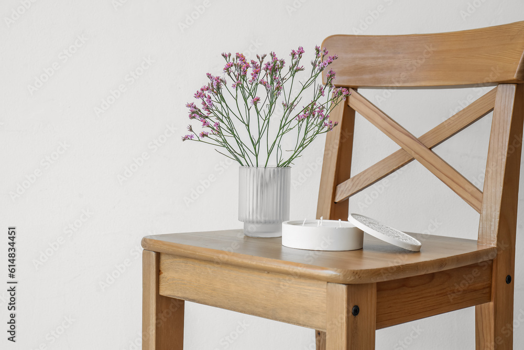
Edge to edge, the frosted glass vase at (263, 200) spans 0.3 feet.
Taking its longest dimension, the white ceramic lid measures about 0.4 feet.
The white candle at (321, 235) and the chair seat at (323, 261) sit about 0.3 feet from each other.
